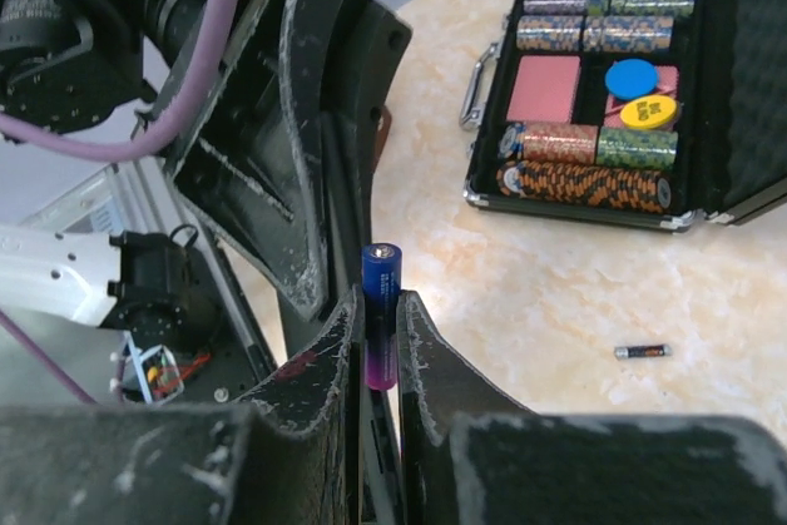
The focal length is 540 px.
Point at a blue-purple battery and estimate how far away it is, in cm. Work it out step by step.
Pixel: (381, 256)
Endpoints: (382, 243), (382, 390)
Apparent size = 390 - 243 = 147 px
Actual size ~ 3.9 cm
Depth = focal length * actual size / apparent size = 540 * 3.9 / 147 = 14.3 cm
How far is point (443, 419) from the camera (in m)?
0.069
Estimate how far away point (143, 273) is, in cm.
46.4
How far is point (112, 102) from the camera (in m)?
0.267
